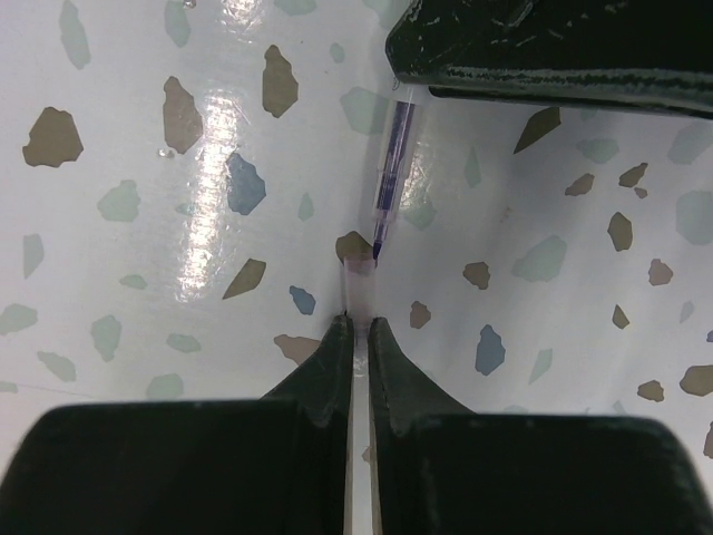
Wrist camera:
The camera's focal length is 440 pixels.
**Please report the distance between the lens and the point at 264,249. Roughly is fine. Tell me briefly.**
The camera is 14 cm from the point at 264,249.

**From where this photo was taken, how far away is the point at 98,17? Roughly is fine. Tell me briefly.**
The point at 98,17 sits about 12 cm away.

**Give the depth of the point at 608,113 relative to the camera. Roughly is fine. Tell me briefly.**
Approximately 14 cm.

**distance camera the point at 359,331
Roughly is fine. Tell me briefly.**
Looks like 15 cm.

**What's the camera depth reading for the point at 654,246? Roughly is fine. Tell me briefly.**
Maybe 15 cm.

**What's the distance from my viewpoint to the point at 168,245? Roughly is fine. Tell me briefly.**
About 14 cm.

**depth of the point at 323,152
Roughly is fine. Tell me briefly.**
I'd estimate 14 cm.

